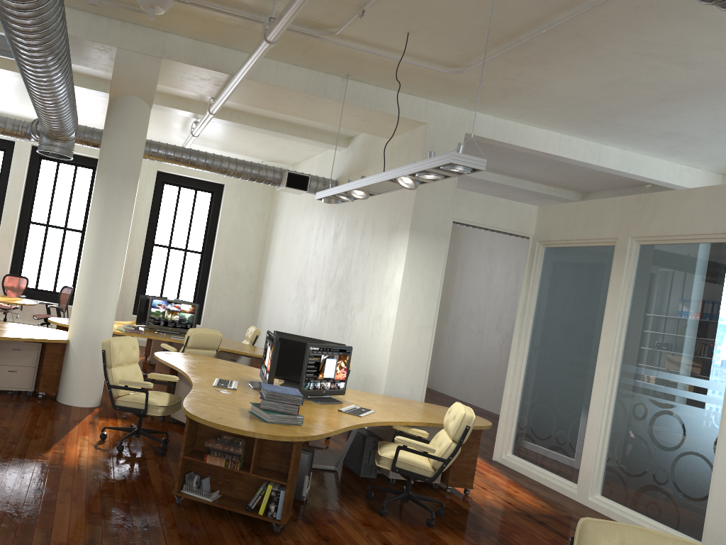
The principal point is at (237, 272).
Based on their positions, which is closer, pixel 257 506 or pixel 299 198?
pixel 257 506

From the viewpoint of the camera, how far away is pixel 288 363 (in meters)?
6.75

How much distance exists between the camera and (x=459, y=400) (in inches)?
553

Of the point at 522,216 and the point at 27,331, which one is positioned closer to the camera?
the point at 27,331

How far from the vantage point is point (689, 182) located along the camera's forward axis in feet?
29.1

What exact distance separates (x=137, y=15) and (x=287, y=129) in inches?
157

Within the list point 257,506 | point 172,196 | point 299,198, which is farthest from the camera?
point 172,196

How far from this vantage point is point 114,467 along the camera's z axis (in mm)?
5396

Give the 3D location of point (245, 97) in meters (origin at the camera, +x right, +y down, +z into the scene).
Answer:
(0.11, -2.28, 8.19)

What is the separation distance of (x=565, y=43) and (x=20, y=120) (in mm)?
7888

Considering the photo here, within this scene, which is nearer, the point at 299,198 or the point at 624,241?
the point at 624,241

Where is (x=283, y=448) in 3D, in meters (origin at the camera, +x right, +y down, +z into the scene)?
(0.35, 1.33, 4.78)

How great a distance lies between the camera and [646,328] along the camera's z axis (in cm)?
652

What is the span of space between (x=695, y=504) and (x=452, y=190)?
4.18 m

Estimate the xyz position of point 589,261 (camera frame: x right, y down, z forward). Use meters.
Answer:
(4.16, -0.13, 7.43)

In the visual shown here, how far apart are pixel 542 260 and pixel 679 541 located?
6228 millimetres

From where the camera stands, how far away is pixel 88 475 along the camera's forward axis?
16.6ft

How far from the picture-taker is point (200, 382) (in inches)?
238

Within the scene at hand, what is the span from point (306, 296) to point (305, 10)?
19.8 ft

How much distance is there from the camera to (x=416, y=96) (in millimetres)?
7922

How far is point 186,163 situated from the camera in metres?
10.2

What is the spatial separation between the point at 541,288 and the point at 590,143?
2.15 meters

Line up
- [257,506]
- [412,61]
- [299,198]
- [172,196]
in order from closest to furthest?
[257,506], [412,61], [299,198], [172,196]
